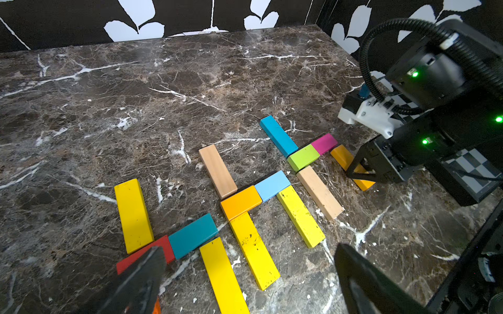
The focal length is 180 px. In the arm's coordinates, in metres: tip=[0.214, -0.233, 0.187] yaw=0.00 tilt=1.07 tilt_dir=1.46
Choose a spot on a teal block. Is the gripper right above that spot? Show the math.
Teal block: pixel (278, 135)
Where the gripper would land: (223, 267)
Gap right in the image ≈ 0.094 m
Gap up in the image ≈ 0.212 m
Image right, in the arm's axes = (cos(yaw), sin(yaw)) = (cos(0.00), sin(0.00)) = (1.000, 0.000)
Image up, in the arm's axes = (-sin(yaw), cos(yaw)) = (0.000, 1.000)
Move = gap right · image right + gap up · image up = 0.094 · (1.000, 0.000) + 0.212 · (0.000, 1.000) = (0.094, 0.212) m
Target = tip + move = (0.214, -0.233) + (0.094, 0.212) = (0.308, -0.021) m
Length of the move = √(0.094² + 0.212²) = 0.232 m
Lined up (within 0.02 m)? 0.232 ≥ 0.02, so no
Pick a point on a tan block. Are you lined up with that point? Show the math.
Tan block: pixel (319, 192)
Where the gripper would land: (223, 267)
Gap right in the image ≈ 0.158 m
Gap up in the image ≈ 0.104 m
Image right, in the arm's axes = (cos(yaw), sin(yaw)) = (cos(0.00), sin(0.00)) = (1.000, 0.000)
Image up, in the arm's axes = (-sin(yaw), cos(yaw)) = (0.000, 1.000)
Move = gap right · image right + gap up · image up = 0.158 · (1.000, 0.000) + 0.104 · (0.000, 1.000) = (0.158, 0.104) m
Target = tip + move = (0.214, -0.233) + (0.158, 0.104) = (0.372, -0.129) m
Length of the move = √(0.158² + 0.104²) = 0.189 m
Lined up (within 0.02 m)? 0.189 ≥ 0.02, so no
